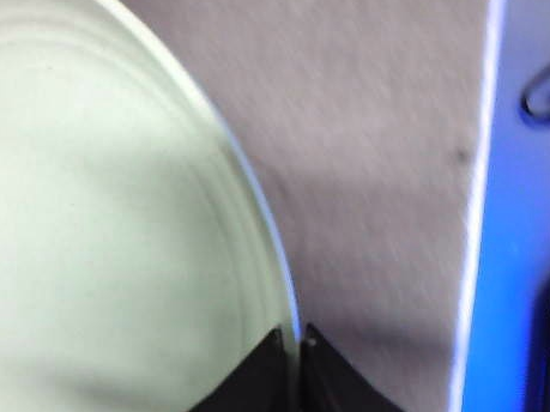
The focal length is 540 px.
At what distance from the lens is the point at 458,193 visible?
0.238 metres

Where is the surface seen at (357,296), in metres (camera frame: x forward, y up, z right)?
(0.245, -0.041, 0.038)

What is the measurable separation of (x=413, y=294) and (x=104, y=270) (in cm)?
13.5

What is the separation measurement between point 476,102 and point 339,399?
0.622 ft

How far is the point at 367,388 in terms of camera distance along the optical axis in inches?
3.78

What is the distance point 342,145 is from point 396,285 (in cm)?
7.3

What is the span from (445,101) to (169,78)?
161 millimetres

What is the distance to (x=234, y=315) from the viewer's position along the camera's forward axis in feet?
0.480

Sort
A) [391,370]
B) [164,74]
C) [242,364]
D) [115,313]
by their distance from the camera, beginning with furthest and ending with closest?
[391,370] > [115,313] > [164,74] > [242,364]

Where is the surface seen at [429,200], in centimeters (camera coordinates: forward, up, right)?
(24.2, 0.2, 6.9)

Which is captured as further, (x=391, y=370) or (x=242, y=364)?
(x=391, y=370)

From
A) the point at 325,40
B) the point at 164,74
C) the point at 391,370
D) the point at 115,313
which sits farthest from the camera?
the point at 325,40

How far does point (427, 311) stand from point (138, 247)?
0.439 feet

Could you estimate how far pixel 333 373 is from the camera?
10.1 cm

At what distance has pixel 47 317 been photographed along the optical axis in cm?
17.7

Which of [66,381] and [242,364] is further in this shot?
[66,381]

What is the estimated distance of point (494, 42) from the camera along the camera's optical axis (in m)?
0.251

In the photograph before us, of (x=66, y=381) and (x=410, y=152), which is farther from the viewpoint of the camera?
(x=410, y=152)

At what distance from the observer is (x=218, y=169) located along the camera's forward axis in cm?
13.5

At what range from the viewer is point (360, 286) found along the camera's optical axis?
246 millimetres

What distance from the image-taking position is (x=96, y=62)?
0.139 meters

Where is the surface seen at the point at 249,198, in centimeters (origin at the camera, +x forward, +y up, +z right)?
(12.4, 0.2, -0.6)

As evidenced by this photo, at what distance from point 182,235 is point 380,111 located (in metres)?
0.147
